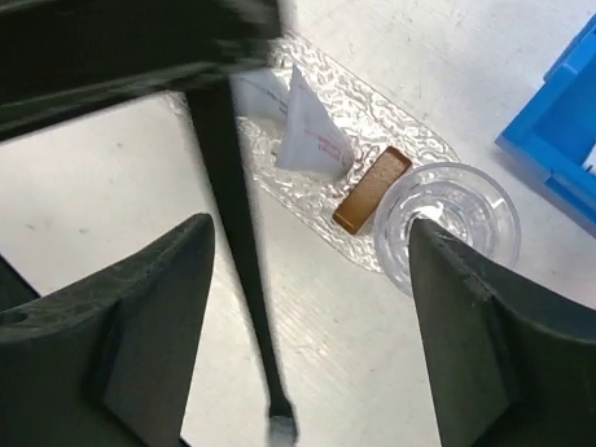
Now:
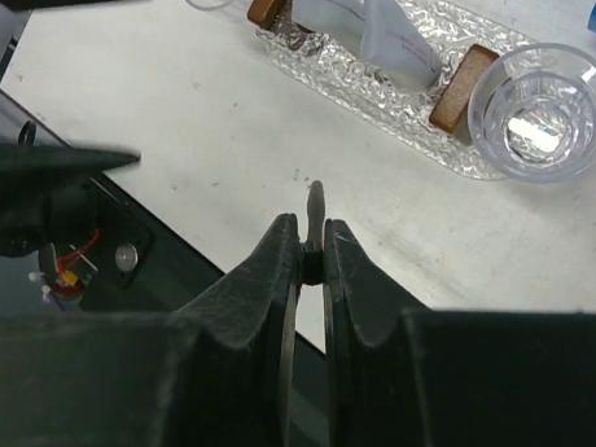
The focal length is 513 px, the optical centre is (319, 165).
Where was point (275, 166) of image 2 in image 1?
[156, 222]
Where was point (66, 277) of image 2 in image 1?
out of view
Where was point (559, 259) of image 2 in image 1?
hidden
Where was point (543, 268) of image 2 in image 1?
[422, 371]
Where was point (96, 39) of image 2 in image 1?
out of view
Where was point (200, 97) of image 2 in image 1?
[79, 129]
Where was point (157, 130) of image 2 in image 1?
[21, 156]
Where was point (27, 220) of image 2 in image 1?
out of view
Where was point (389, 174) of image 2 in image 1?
[280, 251]
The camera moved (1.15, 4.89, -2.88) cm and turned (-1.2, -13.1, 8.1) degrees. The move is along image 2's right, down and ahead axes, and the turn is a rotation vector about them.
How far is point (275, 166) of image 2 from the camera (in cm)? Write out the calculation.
In image 1: (156, 222)
Lens distortion: small
Corrected for the turn = (156, 222) rotated by (1.2, 13.1, -8.1) degrees = (287, 222)
Disparity in y = 222 − 166 = 56 px
Pixels from centre = 222 − 165 = 57 px
Depth = (focal length × move down − pixels from centre × move ahead) / disparity = (513 × 4.89 − 57 × (-2.88)) / 56 = (2508.57 − (-164.16)) / 56 = 2672.73 / 56 = 47.7 cm
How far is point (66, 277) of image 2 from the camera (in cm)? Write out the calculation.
In image 1: out of view, so can't triangulate
Depth ≈ 54.3 cm
